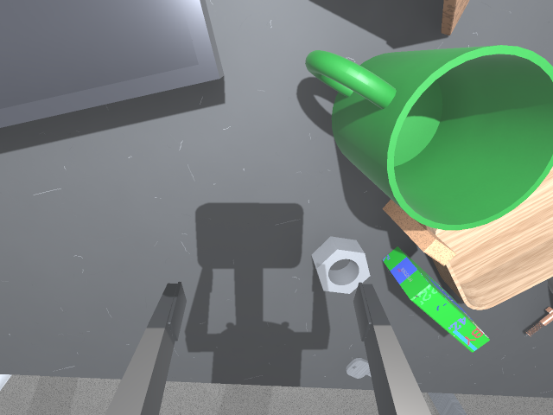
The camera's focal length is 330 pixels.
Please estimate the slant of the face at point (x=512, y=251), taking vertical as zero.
90 deg
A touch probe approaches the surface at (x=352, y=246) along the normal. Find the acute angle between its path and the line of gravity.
90 deg
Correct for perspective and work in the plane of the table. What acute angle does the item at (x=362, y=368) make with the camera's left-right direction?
35 deg
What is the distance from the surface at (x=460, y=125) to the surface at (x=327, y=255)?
5 inches
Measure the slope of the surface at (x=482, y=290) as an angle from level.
90 deg
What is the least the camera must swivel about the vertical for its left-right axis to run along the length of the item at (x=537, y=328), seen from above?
51 deg
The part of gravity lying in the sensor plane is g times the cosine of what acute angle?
65 deg
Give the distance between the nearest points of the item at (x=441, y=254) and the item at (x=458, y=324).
1 inch
